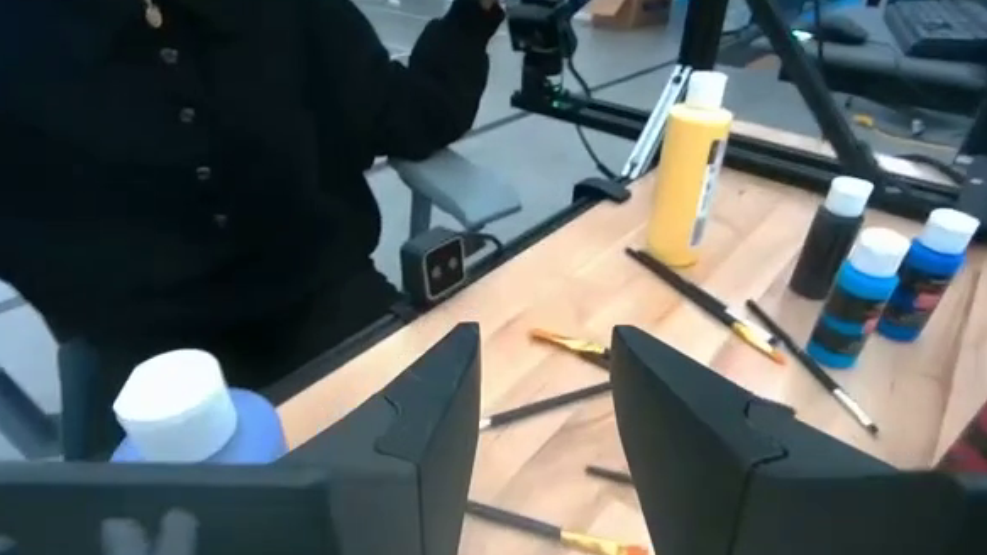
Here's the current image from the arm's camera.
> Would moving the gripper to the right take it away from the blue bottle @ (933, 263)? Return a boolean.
false
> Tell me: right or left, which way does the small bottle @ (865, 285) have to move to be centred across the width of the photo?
left
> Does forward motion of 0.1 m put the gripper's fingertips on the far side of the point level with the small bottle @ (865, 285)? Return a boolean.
false
